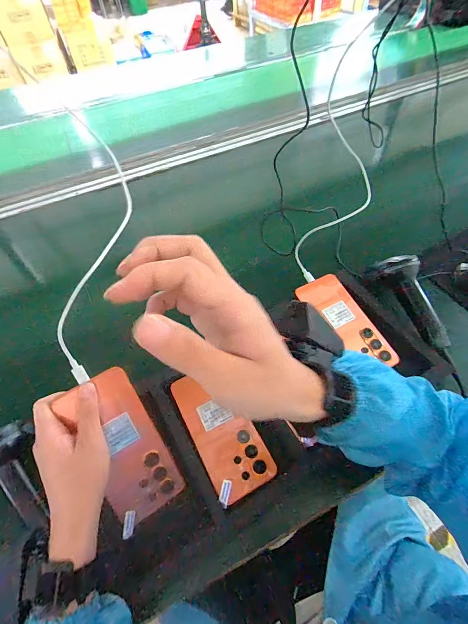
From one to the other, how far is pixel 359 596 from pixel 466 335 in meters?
0.44

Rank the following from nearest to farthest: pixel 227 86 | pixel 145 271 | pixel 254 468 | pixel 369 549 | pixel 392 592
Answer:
pixel 145 271
pixel 254 468
pixel 392 592
pixel 369 549
pixel 227 86

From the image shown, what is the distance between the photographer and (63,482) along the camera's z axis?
291 millimetres

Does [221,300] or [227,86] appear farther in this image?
[227,86]

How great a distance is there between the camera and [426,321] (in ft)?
1.56

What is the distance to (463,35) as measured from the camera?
1.30 metres

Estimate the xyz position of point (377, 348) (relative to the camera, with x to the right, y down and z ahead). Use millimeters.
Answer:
(210, 54, 469)

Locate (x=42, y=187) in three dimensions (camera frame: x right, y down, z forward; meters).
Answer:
(-0.513, -0.332, 0.855)

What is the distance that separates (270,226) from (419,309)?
0.910ft

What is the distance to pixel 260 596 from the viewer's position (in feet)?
1.48

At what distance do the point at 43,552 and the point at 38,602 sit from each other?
0.04 metres

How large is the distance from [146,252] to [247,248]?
1.393ft

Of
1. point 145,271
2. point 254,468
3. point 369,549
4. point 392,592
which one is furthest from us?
point 369,549

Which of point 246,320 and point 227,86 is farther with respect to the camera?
point 227,86

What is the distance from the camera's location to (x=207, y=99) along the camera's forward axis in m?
1.05

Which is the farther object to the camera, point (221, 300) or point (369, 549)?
point (369, 549)

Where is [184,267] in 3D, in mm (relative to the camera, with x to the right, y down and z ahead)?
(-27, -24, 172)

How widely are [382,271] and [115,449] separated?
0.46 metres

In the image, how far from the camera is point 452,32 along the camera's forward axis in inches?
51.53

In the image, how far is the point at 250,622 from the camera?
43.6 cm

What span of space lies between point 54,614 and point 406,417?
34.2 centimetres

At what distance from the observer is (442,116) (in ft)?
5.04

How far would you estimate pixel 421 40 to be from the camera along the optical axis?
1365 mm
